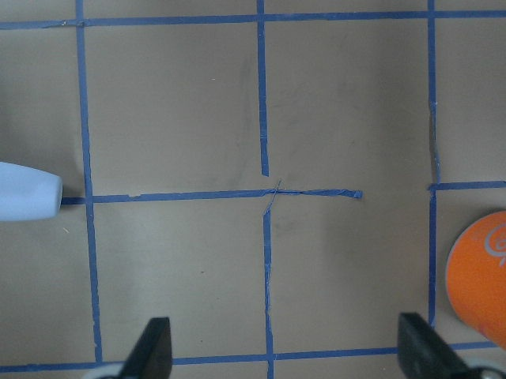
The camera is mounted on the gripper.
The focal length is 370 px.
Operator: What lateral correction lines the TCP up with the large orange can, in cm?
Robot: Right 26.6 centimetres.
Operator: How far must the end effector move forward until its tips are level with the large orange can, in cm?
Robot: 30.0 centimetres.
